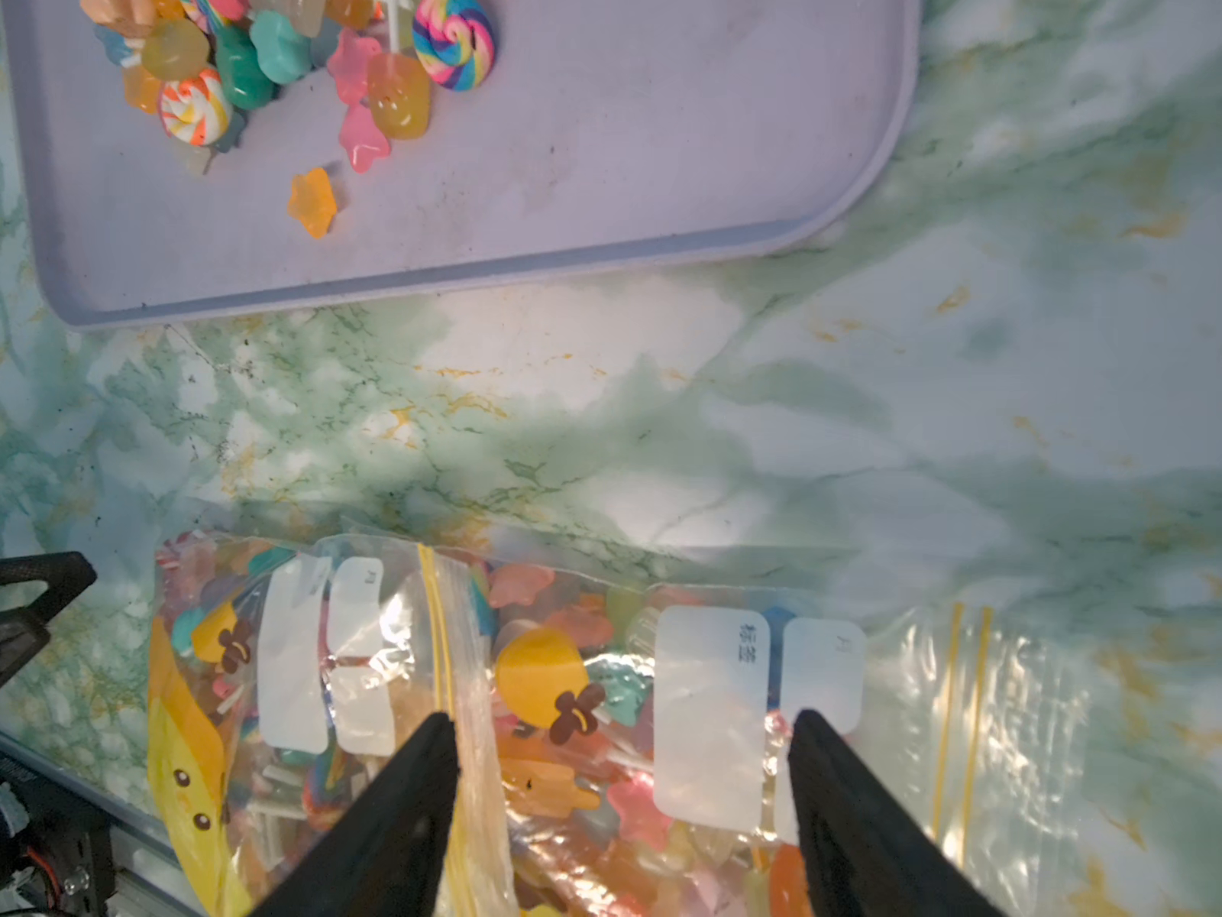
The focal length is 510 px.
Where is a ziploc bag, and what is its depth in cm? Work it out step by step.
Location: (654, 689)
Edge pixels: (496, 735), (1077, 769)
Apparent size = √((1077 − 496)² + (769 − 735)²) = 582 px
Actual size ≈ 14.9 cm
Distance = focal length × actual size ÷ apparent size = 510 × 14.9 ÷ 582 = 13.1 cm
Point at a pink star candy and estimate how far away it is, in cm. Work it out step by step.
Location: (644, 823)
Edge pixels: (623, 782), (657, 850)
Apparent size = √((657 − 623)² + (850 − 782)²) = 76 px
Actual size ≈ 2.2 cm
Distance = focal length × actual size ÷ apparent size = 510 × 2.2 ÷ 76 = 14.8 cm
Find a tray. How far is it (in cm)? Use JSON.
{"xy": [669, 131], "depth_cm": 14.4}
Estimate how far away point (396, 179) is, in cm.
18.0
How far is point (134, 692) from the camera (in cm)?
28.4
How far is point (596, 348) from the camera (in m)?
0.160
